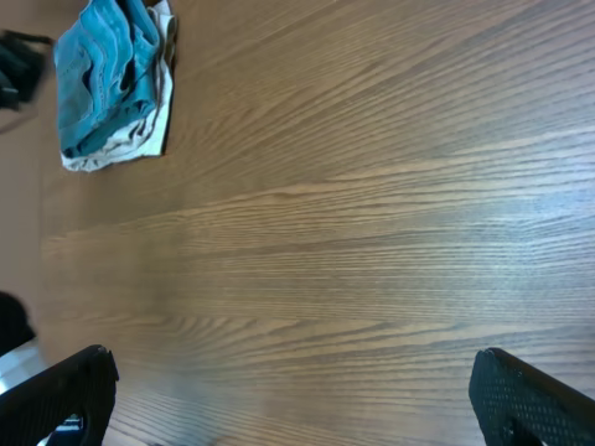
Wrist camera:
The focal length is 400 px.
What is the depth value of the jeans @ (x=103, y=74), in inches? Around 25.3 inches.
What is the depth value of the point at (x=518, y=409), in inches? Around 3.0 inches.
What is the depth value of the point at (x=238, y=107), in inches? Around 22.2 inches.
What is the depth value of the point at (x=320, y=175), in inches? Around 18.8 inches.
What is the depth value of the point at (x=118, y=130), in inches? Around 26.1 inches.
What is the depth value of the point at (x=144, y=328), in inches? Around 25.9 inches.
